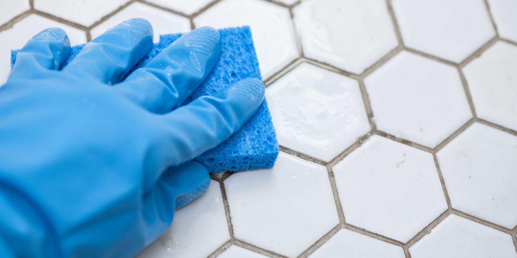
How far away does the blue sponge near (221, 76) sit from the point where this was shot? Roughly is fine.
~22 centimeters

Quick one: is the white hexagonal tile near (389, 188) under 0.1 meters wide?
yes

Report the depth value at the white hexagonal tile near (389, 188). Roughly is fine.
~23 centimeters

